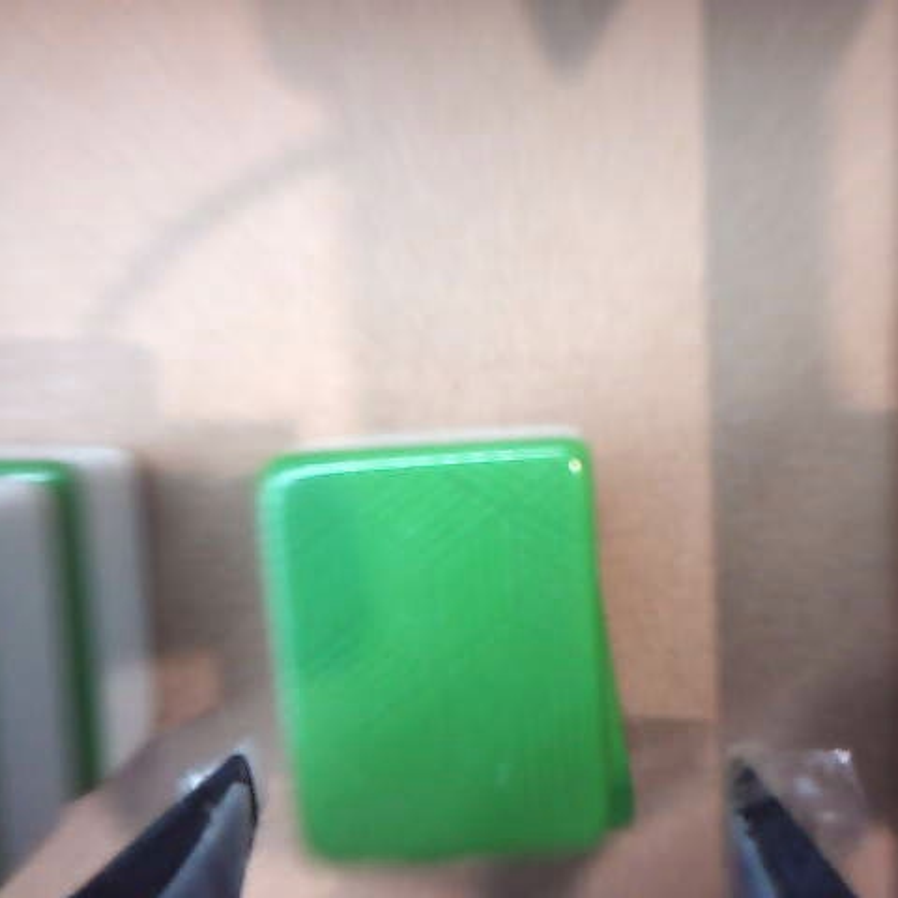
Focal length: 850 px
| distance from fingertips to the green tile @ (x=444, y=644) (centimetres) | 2.6 |
